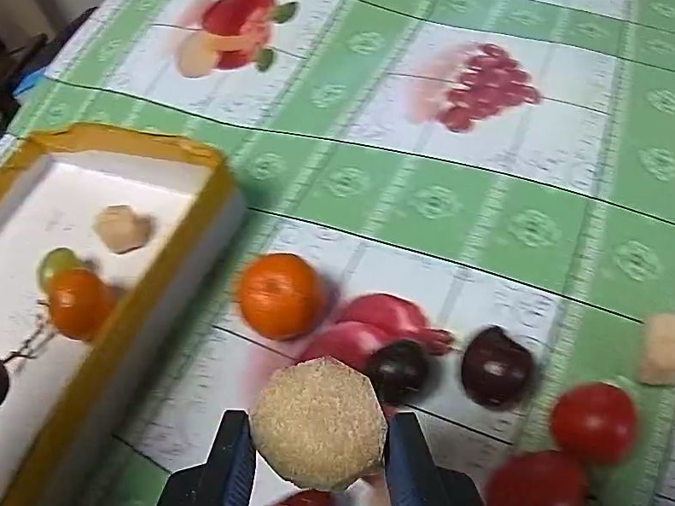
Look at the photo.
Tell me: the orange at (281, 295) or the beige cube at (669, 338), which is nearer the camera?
the beige cube

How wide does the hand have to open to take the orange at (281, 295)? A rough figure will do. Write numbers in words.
thirty-six millimetres

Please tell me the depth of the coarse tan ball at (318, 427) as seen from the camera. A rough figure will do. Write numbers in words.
one hundred fourteen millimetres

